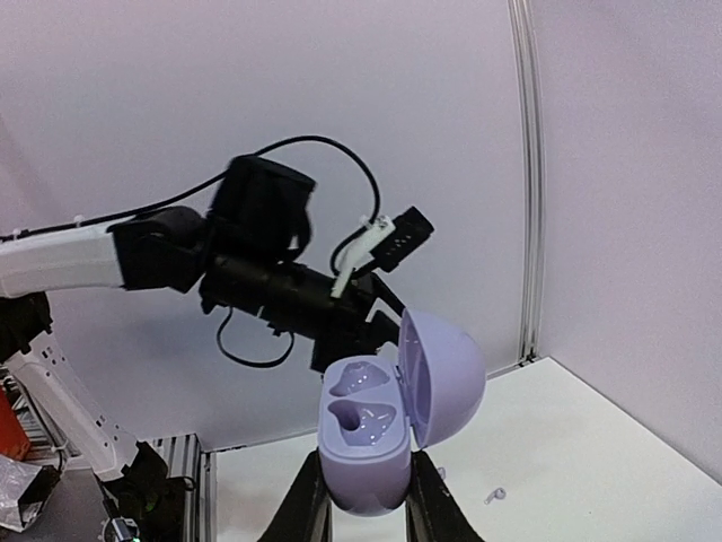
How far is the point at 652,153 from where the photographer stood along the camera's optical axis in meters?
0.433

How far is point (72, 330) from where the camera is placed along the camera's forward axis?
0.530 metres

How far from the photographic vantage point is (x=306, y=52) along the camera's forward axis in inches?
20.59

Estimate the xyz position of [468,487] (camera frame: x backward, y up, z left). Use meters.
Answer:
(-0.483, -0.314, -0.154)

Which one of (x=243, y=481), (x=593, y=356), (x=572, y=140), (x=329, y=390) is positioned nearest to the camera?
(x=329, y=390)

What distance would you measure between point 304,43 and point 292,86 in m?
0.073

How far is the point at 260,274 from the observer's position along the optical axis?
0.301m

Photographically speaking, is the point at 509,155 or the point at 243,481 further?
the point at 509,155

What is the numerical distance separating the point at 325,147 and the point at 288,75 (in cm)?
12.9

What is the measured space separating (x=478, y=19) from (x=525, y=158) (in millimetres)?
282

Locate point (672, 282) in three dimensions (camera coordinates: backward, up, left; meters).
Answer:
(-0.441, -0.019, -0.459)

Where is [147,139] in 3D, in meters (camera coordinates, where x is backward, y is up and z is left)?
(-0.491, 0.195, 0.322)

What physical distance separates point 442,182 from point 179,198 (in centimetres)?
43.4

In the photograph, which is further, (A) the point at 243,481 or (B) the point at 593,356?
(B) the point at 593,356

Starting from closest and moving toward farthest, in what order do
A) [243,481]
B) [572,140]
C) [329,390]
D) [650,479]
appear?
[329,390] → [650,479] → [243,481] → [572,140]

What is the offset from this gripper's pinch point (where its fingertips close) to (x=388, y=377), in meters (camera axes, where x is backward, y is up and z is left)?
(-0.001, 0.026, -0.005)

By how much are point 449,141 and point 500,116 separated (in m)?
0.122

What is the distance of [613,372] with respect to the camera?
580 millimetres

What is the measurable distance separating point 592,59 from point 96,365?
995 mm

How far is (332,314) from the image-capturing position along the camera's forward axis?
0.307 metres

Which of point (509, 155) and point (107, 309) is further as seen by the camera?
point (509, 155)

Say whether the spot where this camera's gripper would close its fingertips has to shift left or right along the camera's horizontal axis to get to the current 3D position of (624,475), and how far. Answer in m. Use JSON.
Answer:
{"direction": "right", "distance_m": 0.389}

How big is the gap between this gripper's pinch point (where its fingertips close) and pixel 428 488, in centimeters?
2.5

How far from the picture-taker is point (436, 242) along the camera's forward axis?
68.2 centimetres

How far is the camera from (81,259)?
0.919 feet

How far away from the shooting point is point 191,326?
595 millimetres

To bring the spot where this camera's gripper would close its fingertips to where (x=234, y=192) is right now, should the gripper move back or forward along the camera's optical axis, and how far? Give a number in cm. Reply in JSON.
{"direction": "forward", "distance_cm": 18.9}
